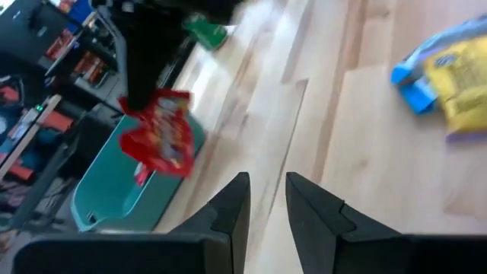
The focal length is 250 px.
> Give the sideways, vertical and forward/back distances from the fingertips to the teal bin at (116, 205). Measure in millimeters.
Travel 223 mm to the left, 183 mm down and 241 mm forward.
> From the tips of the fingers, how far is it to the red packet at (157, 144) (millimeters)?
The fingertips are 126 mm from the red packet at (157, 144).
